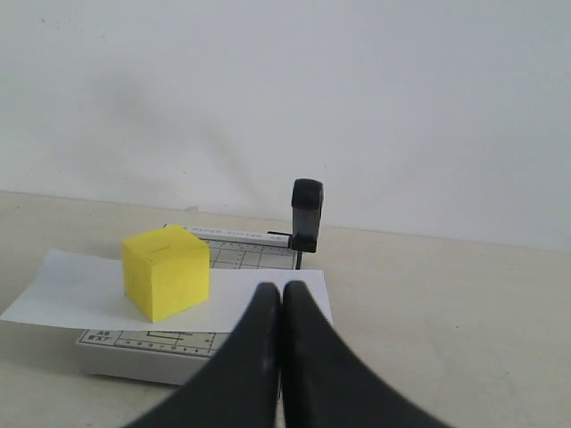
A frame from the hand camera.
Operator: does the camera sit more than 80 cm from the surface at (x=340, y=296)
Robot: No
Operator: Camera-wise, the surface at (x=420, y=83) or the surface at (x=404, y=411), which is closer?
Robot: surface at (x=404, y=411)
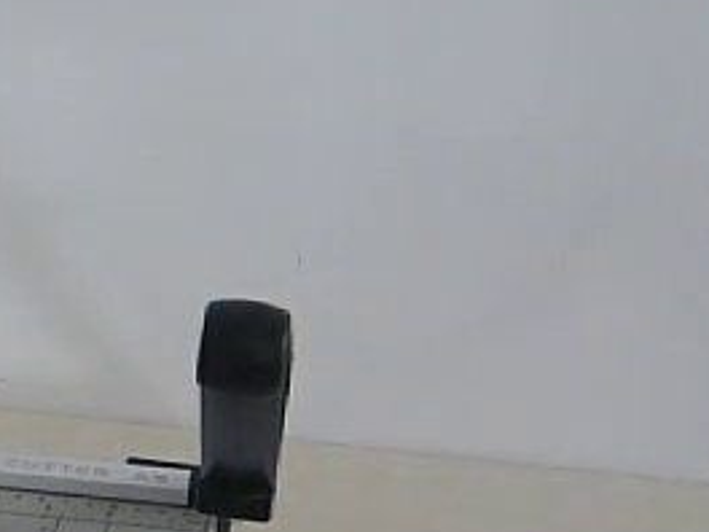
Operator: does the camera sit more than 200 cm from the surface at (x=197, y=313)
Robot: No
Operator: Camera-wise, the surface at (x=310, y=423) or the surface at (x=275, y=409), which is closer?
Robot: surface at (x=275, y=409)
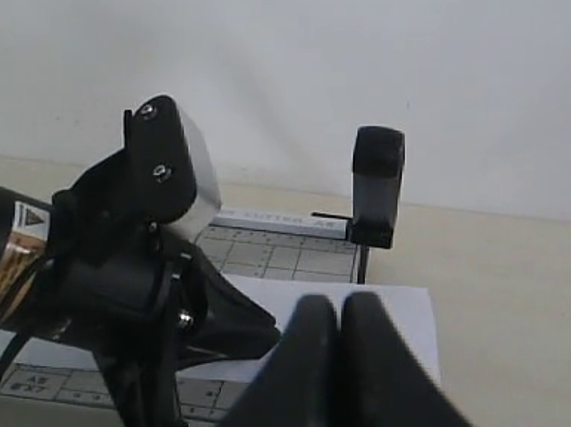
Operator: does the camera sit more than 30 cm from the surface at (x=48, y=424)
Robot: Yes
Operator: Camera-wise, the surface at (x=377, y=426) or the surface at (x=269, y=141), which is closer?
Robot: surface at (x=377, y=426)
